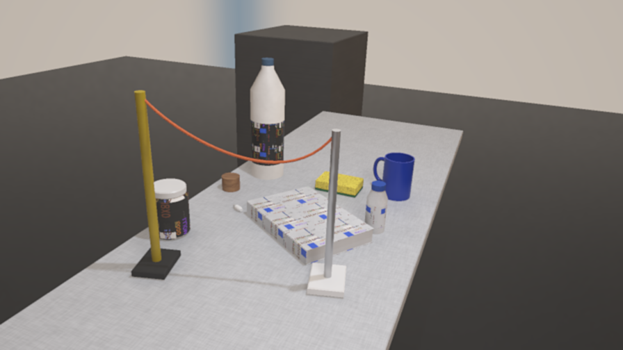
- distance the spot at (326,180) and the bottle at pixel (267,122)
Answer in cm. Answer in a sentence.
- The estimated distance from the bottle at pixel (267,122) to the spot at (326,180) is 21.0 centimetres.
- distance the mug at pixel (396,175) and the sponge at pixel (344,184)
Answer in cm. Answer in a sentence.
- The estimated distance from the sponge at pixel (344,184) to the mug at pixel (396,175) is 13.2 centimetres.
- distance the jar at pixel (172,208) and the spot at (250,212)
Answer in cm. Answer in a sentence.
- The estimated distance from the spot at (250,212) to the jar at pixel (172,208) is 19.0 centimetres.
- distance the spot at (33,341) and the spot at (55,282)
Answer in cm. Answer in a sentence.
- The estimated distance from the spot at (55,282) to the spot at (33,341) is 133.2 centimetres.
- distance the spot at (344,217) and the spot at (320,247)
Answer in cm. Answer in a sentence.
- The estimated distance from the spot at (320,247) to the spot at (344,217) is 13.2 centimetres.
